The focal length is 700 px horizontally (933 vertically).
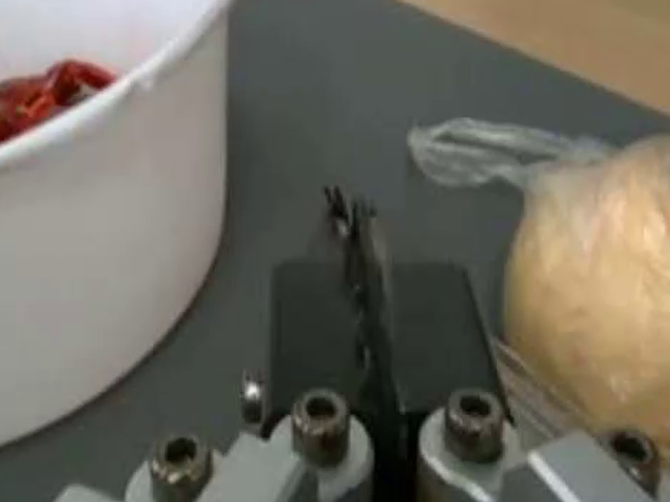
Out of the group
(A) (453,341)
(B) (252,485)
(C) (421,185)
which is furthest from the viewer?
(C) (421,185)

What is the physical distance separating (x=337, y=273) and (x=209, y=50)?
0.134 meters

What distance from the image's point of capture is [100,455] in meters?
0.228

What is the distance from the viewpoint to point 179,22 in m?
0.327

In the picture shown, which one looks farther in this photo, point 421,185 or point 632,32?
point 632,32

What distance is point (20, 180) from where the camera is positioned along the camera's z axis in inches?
7.30

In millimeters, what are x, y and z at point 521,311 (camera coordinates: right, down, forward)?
(58, 14, 226)

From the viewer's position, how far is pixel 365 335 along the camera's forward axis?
11.2 cm

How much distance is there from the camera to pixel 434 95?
37.3 centimetres

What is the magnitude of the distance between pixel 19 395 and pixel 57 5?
0.593 feet

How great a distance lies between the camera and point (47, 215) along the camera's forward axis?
0.198m

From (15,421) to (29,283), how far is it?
4.6cm

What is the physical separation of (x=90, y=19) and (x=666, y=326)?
0.921ft

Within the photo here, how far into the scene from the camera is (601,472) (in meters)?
0.077

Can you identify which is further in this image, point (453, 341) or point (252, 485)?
point (453, 341)

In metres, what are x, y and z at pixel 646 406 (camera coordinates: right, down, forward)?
(0.087, 0.033, 0.203)

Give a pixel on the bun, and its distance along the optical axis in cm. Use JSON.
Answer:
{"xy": [640, 278], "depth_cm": 20.1}

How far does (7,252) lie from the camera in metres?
0.195
